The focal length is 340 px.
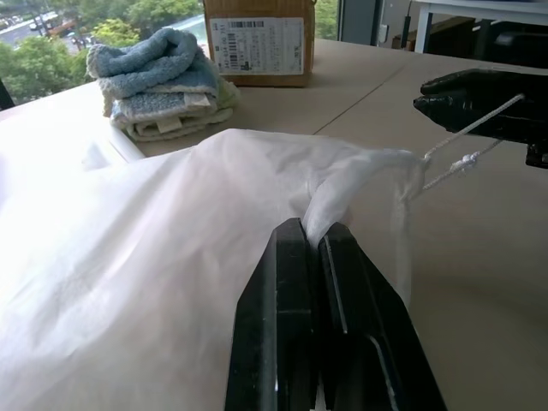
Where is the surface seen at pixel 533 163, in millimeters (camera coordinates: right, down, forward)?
(123, -21, 159)

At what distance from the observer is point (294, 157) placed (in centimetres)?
13.1

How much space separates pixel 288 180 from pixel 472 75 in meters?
0.105

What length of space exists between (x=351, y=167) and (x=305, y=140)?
0.053 metres

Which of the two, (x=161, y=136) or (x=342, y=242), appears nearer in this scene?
(x=342, y=242)

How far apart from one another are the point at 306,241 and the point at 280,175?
5.4 centimetres

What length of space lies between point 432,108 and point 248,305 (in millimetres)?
152

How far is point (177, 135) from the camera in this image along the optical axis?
351 mm

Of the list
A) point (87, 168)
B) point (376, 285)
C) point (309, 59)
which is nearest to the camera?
point (376, 285)

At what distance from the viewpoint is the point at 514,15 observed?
86.6cm

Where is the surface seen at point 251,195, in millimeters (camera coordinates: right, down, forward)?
(-9, -5, 129)

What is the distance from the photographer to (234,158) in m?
0.142

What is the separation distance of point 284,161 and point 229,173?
0.025 meters

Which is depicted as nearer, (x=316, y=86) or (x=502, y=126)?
(x=502, y=126)

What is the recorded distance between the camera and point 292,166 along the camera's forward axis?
0.127 m

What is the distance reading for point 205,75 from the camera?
0.351m

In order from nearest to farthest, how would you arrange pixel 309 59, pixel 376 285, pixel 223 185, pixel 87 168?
pixel 376 285 < pixel 223 185 < pixel 87 168 < pixel 309 59

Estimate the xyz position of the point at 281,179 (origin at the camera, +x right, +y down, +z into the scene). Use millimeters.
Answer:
(2, -10, 125)

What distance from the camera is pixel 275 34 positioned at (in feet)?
1.349

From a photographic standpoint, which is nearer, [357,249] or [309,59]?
[357,249]

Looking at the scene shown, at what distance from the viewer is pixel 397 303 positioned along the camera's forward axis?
63mm

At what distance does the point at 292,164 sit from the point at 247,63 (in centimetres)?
35.4

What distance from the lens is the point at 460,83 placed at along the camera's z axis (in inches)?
6.25
